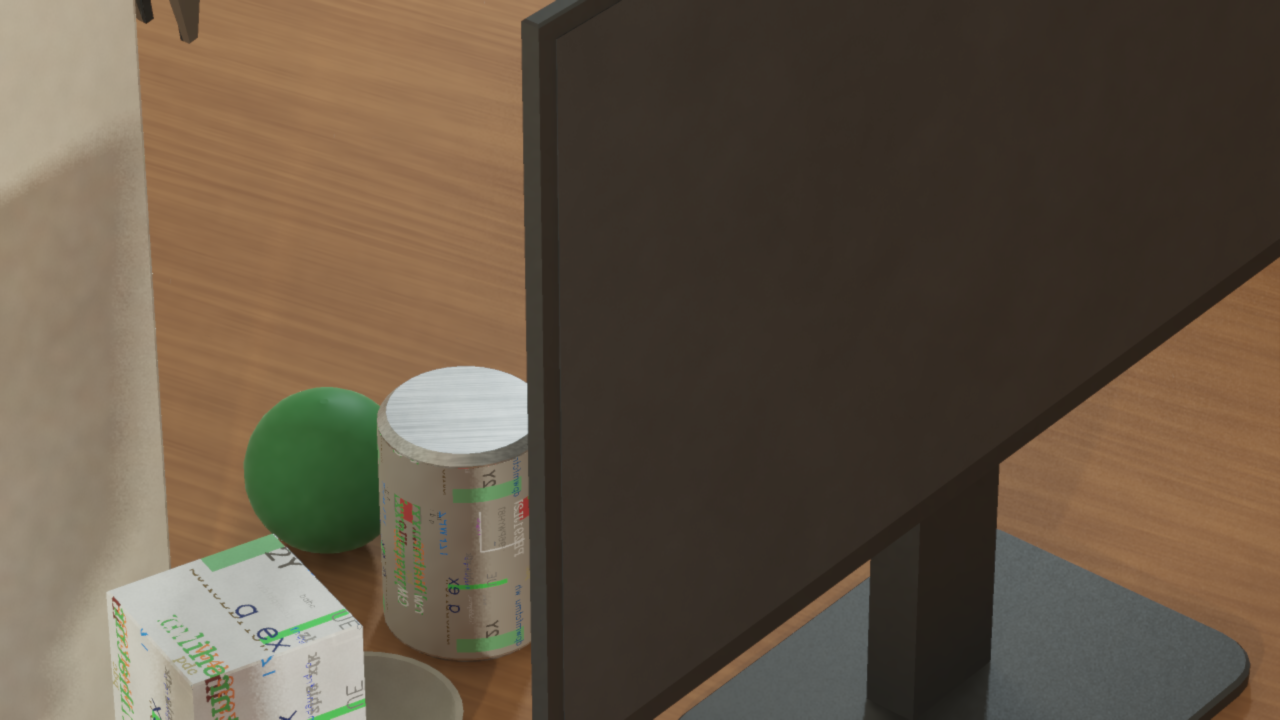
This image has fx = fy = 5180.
Q1. What distance is there between the can seen at (456,513) and the ball seen at (317,470) (cm)? Roughly is fine. Reply in plain English.
A1. The distance is about 9 centimeters.

Q2. camera to the ball seen at (317,470) distance pls
Answer in cm. Roughly is fine. Reply in plain English.
A2. It's about 226 centimeters away.

Q3. How far is the spot at (859,618) from where the picture was taken (cm)? Roughly is fine. Reply in plain English.
A3. 225 centimeters from the camera.

Q4. Need depth of the spot at (1054,319) from the camera. Answer in cm. Roughly is fine. Reply in plain English.
A4. 214 centimeters or so.

Q5. ok so the spot at (176,560) and the spot at (5,287), which one is further away from the camera in this shot
Reply in plain English.
A5. Farther: the spot at (176,560)

Q6. How far are the spot at (1054,319) and the spot at (1185,678) from each other (cm)? Roughly is fine. Reply in plain English.
A6. Close to 18 centimeters.

Q7. What's the z-distance of the spot at (485,416) from the camera (cm)? Roughly is fine. Reply in plain English.
A7. It's roughly 220 centimeters from the lens.

